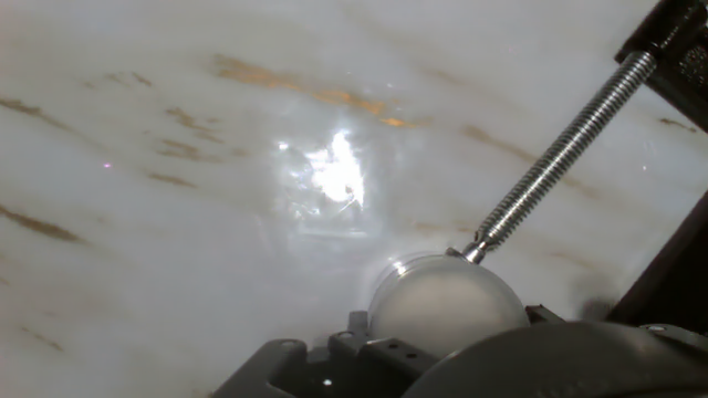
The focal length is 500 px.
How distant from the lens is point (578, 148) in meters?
0.28

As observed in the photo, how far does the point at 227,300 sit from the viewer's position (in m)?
0.28

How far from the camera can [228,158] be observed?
0.958 feet

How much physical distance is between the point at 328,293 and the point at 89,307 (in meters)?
0.14

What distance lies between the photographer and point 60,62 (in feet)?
0.98

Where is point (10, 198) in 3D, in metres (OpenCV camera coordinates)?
(-0.203, -0.002, 0.291)

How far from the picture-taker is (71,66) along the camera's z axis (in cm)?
29.7

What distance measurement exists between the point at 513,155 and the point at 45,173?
272 mm

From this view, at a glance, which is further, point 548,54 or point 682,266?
point 548,54

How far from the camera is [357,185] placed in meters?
0.29

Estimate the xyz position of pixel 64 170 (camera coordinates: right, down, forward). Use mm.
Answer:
(-172, -18, 292)

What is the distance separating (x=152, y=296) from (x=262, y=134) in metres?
0.11

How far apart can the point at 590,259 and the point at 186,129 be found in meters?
0.24

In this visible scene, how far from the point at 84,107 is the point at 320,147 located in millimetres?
140

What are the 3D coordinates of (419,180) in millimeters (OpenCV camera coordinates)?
(35, -12, 290)

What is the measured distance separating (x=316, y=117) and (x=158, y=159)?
0.312ft

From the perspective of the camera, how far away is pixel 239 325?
0.28 metres

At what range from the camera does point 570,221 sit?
0.29 metres

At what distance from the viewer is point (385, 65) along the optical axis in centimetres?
29.7
